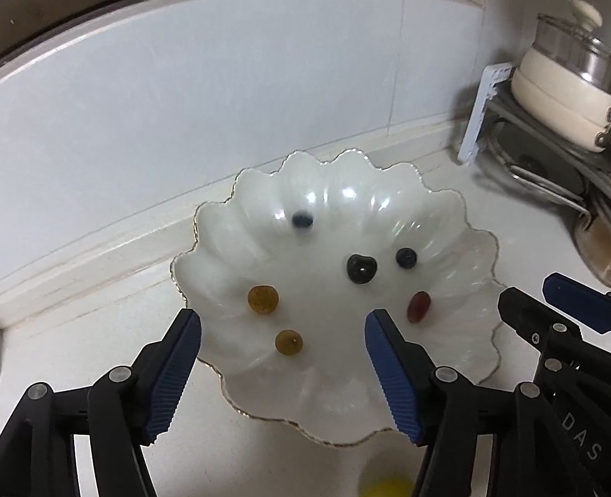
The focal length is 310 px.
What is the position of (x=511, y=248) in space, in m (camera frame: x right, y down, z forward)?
(0.267, 0.003, 0.336)

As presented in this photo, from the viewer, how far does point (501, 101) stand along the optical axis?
0.32 m

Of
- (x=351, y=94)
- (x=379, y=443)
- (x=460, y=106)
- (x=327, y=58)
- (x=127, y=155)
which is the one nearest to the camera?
(x=379, y=443)

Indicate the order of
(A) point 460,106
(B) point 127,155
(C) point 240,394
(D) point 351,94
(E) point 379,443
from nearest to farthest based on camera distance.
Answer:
(C) point 240,394 → (E) point 379,443 → (B) point 127,155 → (D) point 351,94 → (A) point 460,106

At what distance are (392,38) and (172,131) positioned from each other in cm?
25.9

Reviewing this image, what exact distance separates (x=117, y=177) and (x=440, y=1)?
0.42 m

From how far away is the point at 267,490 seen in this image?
0.19m

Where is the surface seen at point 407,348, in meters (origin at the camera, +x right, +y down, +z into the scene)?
(0.033, 0.032, 0.091)

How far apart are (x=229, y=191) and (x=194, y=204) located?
41mm

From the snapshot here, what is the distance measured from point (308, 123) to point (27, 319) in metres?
0.42

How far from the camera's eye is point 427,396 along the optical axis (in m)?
0.07

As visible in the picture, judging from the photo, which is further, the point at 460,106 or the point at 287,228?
the point at 460,106

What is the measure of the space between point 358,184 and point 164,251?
0.23m

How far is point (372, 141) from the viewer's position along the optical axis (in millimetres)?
381

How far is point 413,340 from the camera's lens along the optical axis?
25.8 centimetres

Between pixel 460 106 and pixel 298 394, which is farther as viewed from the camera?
pixel 460 106

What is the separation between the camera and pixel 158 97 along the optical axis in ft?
0.70

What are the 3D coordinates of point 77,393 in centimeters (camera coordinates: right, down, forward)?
(-6.5, 4.4, 6.4)

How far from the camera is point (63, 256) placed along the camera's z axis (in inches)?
10.10

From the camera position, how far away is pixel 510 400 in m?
0.07

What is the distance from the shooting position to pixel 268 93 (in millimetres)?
266

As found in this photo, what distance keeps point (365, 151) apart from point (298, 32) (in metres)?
0.18

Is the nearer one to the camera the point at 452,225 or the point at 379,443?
the point at 379,443
